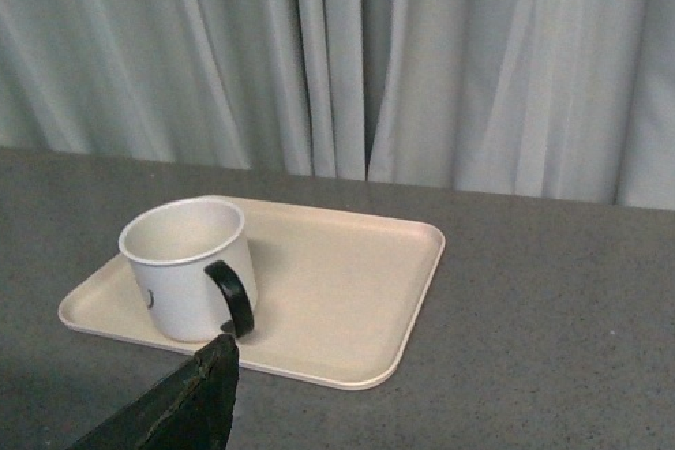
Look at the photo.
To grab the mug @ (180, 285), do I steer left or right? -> left
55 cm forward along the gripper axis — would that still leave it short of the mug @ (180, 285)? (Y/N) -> N.
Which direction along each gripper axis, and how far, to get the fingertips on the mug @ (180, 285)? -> Left 18.6 cm, then down 16.6 cm, then forward 25.1 cm.
